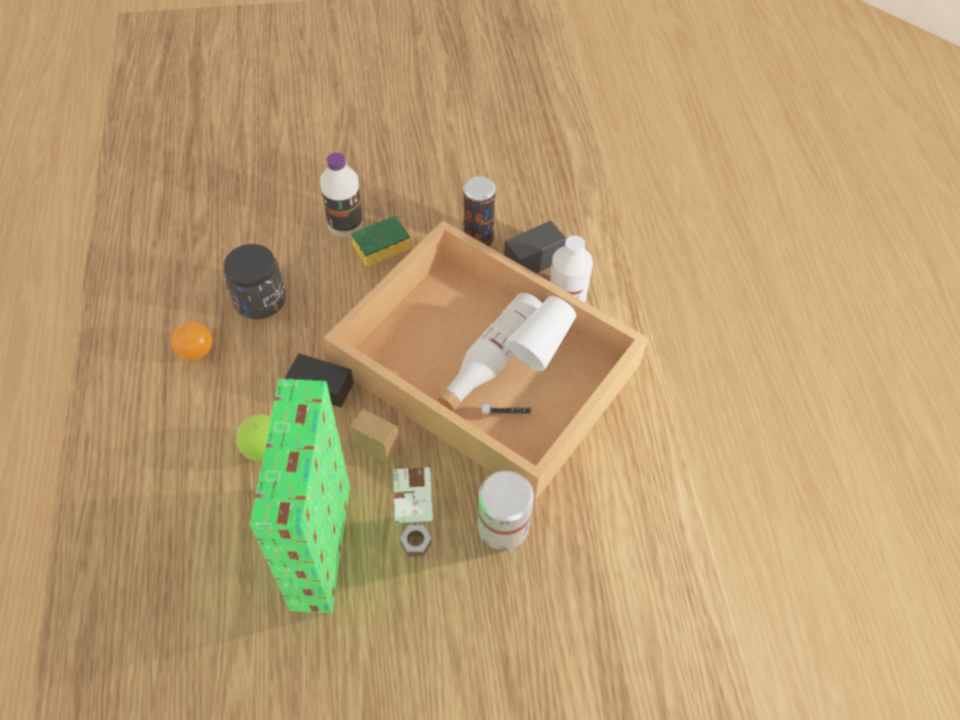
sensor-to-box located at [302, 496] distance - 105 cm.
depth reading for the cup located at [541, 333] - 141 cm.
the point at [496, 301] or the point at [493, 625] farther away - The point at [496, 301].
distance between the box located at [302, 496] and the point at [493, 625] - 37 cm.
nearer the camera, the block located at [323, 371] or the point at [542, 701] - The point at [542, 701].
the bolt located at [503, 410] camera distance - 144 cm.
